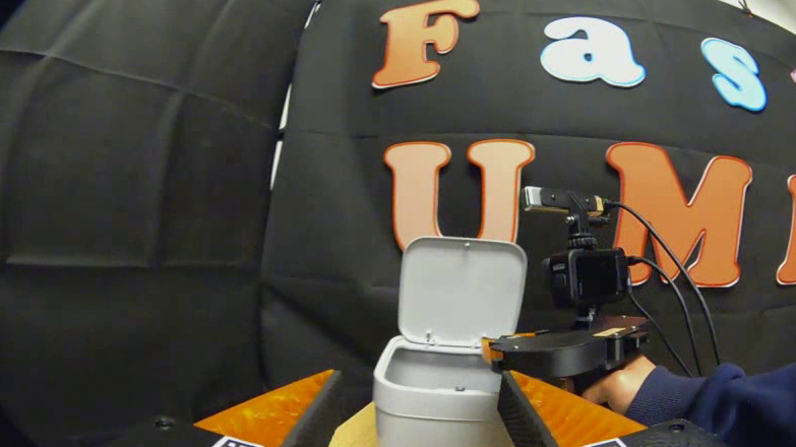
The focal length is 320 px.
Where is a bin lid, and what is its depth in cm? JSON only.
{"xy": [464, 272], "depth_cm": 54.5}
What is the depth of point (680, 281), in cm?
51.8
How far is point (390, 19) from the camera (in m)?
0.823
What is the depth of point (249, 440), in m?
0.072
